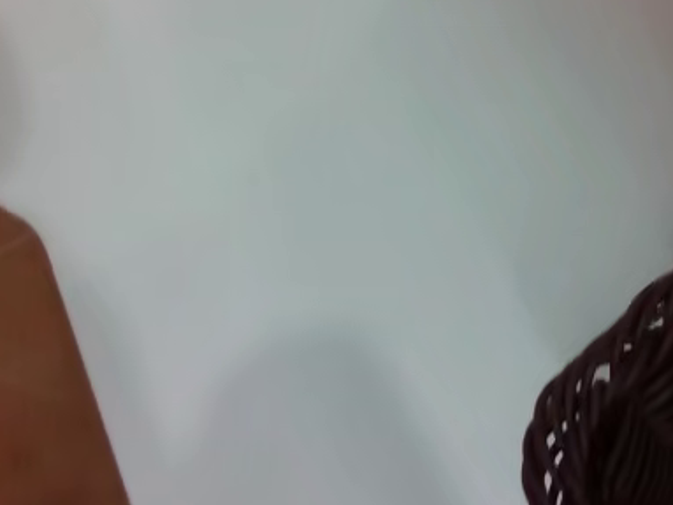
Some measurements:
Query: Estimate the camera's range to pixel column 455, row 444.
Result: 15 in
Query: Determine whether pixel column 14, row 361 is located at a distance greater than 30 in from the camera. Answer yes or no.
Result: yes
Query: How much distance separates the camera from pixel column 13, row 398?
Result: 53 in
